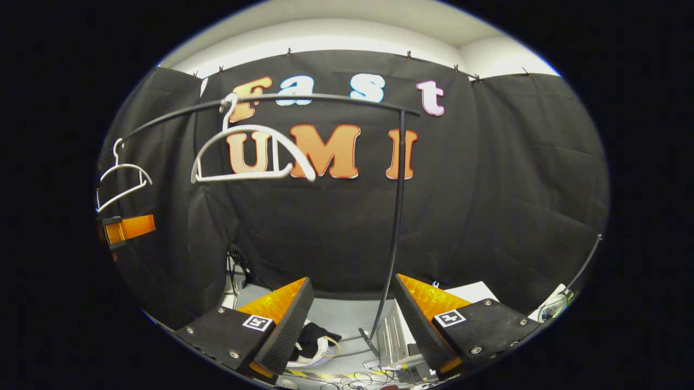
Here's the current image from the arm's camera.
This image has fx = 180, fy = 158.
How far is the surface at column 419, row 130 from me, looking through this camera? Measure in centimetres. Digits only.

89.8

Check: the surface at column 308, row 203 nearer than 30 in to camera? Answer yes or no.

no

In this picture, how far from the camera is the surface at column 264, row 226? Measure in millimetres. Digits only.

1073

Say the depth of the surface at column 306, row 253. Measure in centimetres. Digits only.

114.0

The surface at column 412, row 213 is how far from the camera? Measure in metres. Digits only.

1.056

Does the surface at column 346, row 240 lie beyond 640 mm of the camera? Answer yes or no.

yes

